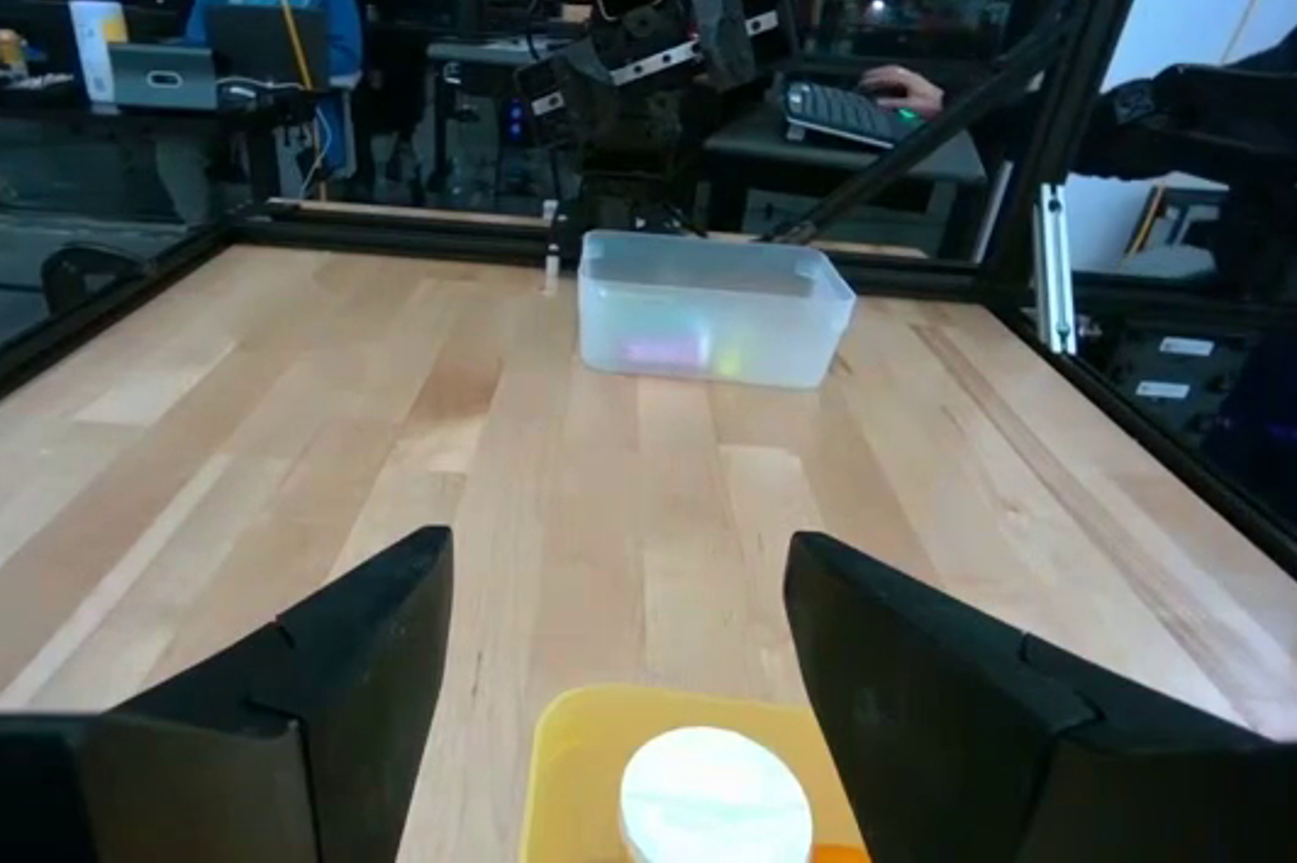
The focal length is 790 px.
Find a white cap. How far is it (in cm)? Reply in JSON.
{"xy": [717, 805], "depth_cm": 19.2}
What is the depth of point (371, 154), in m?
3.156
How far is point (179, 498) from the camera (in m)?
0.398
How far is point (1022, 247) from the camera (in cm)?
71.3
